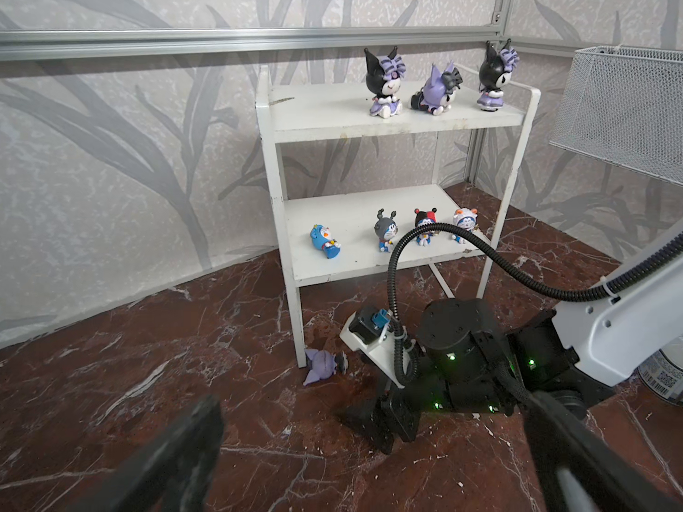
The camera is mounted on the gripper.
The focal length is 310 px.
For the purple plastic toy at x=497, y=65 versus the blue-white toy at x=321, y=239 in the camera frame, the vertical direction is up.
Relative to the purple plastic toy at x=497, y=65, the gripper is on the left.
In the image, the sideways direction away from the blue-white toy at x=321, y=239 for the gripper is right.
